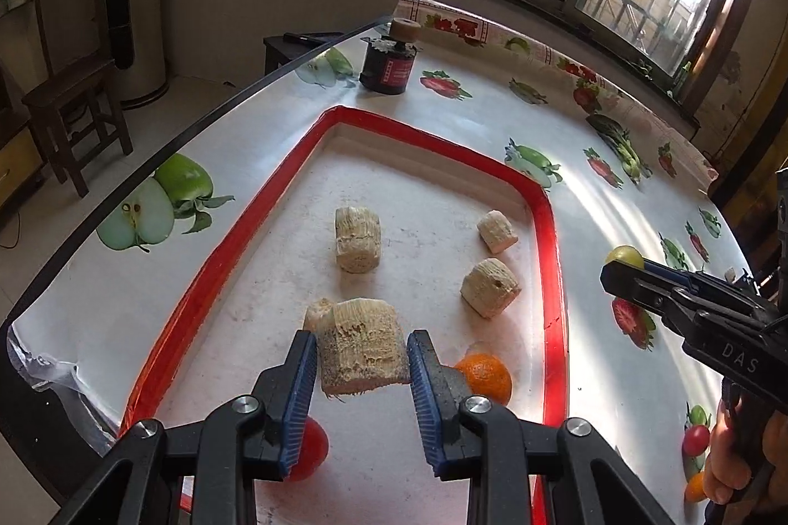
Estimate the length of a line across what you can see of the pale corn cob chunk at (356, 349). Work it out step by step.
Real size ≈ 3.2 cm
Edges: (346, 300), (366, 391)
Size in the image = √((366 - 346)² + (391 - 300)²) = 93 px
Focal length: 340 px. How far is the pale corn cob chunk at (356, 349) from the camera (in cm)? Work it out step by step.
Distance from the camera = focal length · real size / size in the image = 340 · 3.2 / 93 = 11.7 cm
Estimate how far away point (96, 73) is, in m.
0.895
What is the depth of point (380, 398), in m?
0.167
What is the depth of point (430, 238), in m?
0.244
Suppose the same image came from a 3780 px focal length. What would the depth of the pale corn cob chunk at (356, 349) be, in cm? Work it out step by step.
Distance from the camera = focal length · real size / size in the image = 3780 · 3.2 / 93 = 130.1 cm
